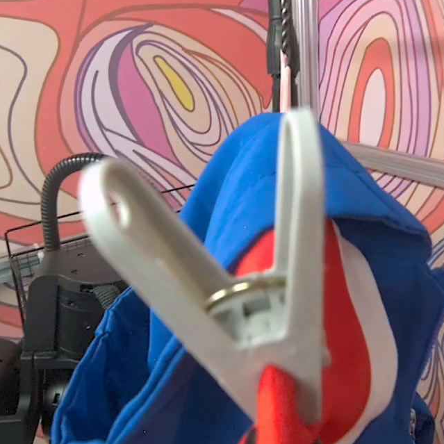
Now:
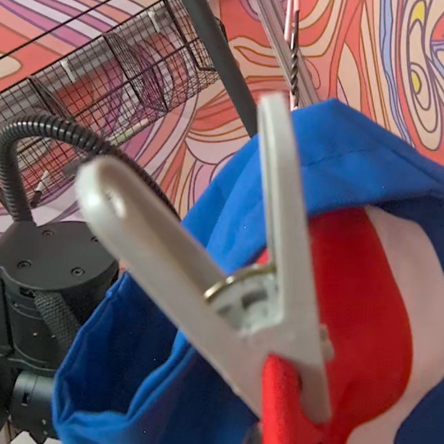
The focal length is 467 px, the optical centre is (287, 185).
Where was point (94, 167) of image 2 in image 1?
moved
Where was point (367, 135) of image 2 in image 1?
moved
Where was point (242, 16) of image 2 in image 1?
hidden
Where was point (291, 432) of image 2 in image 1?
on the gripper
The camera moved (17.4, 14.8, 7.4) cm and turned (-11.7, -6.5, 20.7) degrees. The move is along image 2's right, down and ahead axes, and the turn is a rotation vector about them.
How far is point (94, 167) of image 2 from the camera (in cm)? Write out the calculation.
In image 1: it moved, so can't triangulate
Estimated depth ~ 7.2 cm
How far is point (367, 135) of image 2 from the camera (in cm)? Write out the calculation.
In image 1: it moved, so can't triangulate
Estimated depth ~ 13.1 cm
